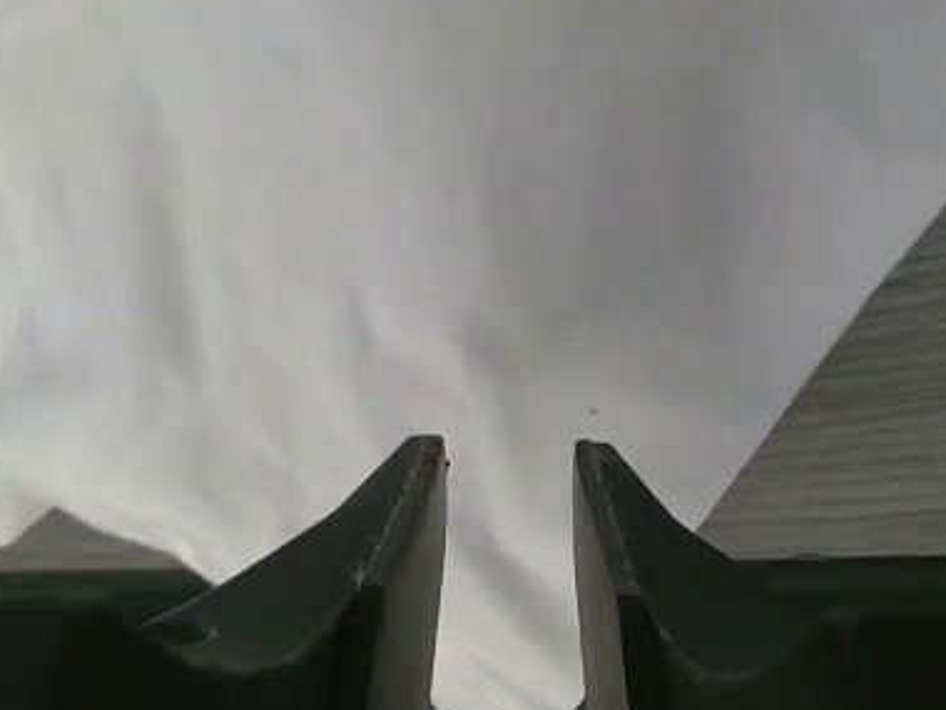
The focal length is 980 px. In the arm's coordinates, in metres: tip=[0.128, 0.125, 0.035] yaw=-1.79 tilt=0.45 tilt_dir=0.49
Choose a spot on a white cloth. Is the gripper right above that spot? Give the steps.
White cloth: pixel (240, 120)
Where the gripper would land: (548, 383)
Error right in the image ≈ -0.052 m
Error up in the image ≈ 0.043 m
Image right, in the arm's axes = (cos(yaw), sin(yaw)) = (cos(-1.79), sin(-1.79)) = (-0.217, -0.976)
Image up, in the arm's axes = (-sin(yaw), cos(yaw)) = (0.976, -0.217)
Move = error right · image right + error up · image up = -0.052 · (-0.217, -0.976) + 0.043 · (0.976, -0.217) = (0.053, 0.041) m
Goal = tip + move = (0.128, 0.125) + (0.053, 0.041) = (0.181, 0.166) m
Distance to move = √(0.053² + 0.041²) = 0.067 m
Lined up (within 0.02 m)? 0.067 ≥ 0.02, so no
